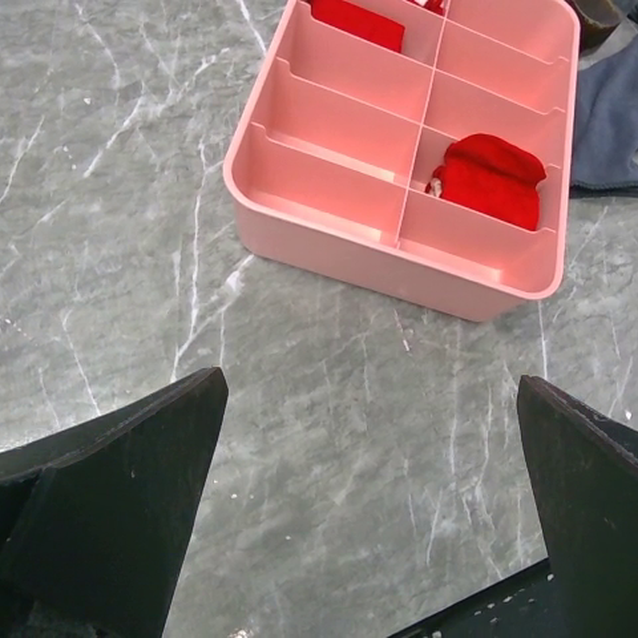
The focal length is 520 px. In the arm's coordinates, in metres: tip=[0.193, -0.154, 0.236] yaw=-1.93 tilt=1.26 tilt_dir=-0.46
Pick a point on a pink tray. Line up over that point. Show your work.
Pink tray: at (347, 125)
Where the gripper would land: (278, 461)
Gap right in the image ≈ 0.025 m
Gap up in the image ≈ 0.251 m
Image right, in the arm's axes = (cos(yaw), sin(yaw)) = (cos(-1.93), sin(-1.93)) = (-0.352, -0.936)
Image up, in the arm's axes = (-sin(yaw), cos(yaw)) = (0.936, -0.352)
Move = gap right · image right + gap up · image up = 0.025 · (-0.352, -0.936) + 0.251 · (0.936, -0.352) = (0.226, -0.112) m
Target = tip + move = (0.193, -0.154) + (0.226, -0.112) = (0.419, -0.266) m
Distance to move = √(0.226² + (-0.112)²) = 0.252 m
Lined up to begin with (within 0.02 m)? 0.252 ≥ 0.02, so no
